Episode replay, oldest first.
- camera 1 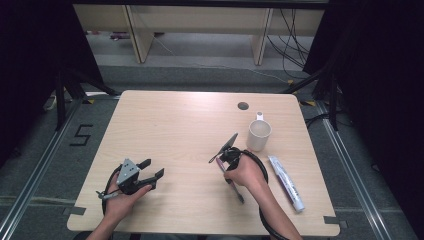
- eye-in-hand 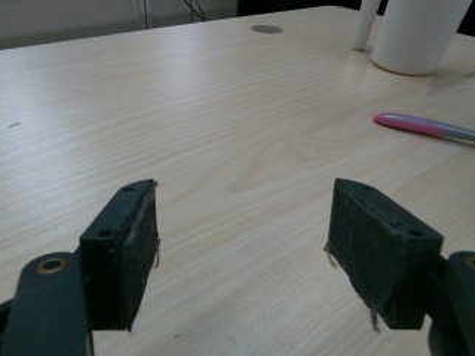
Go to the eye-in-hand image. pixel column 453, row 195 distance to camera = 20.0 cm.
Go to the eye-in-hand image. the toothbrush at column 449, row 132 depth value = 24.9 cm.
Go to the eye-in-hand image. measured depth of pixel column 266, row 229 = 17.1 cm.
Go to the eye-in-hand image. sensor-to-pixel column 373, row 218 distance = 8.0 cm.
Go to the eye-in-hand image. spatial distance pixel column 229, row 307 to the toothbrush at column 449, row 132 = 21.6 cm.
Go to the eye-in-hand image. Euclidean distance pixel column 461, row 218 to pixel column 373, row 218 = 13.7 cm.
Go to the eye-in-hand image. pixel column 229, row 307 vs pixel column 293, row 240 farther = Pixel column 293, row 240.
